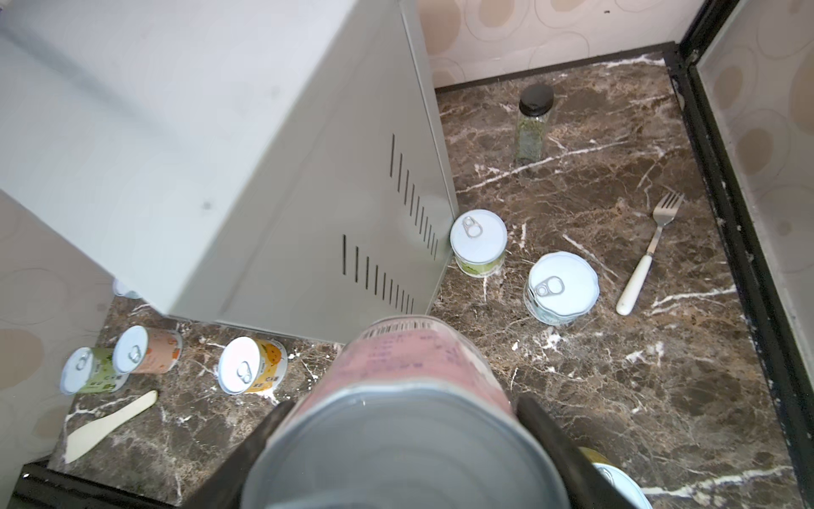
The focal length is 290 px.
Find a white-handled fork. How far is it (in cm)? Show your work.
Position in the image: (665, 209)
Opposite edges: (618, 313), (674, 192)
Span in the image = sqrt((674 - 618)^2 + (313 - 192)^2) = 133 px
Physical span ≈ 17.9 cm
Distance from the camera = focal length * physical span / span in the image = 290 * 17.9 / 133 = 39.0 cm
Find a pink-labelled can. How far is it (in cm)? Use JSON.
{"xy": [148, 348], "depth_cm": 48.9}
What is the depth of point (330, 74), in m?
0.135
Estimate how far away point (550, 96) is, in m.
0.376
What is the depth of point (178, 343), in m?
0.539
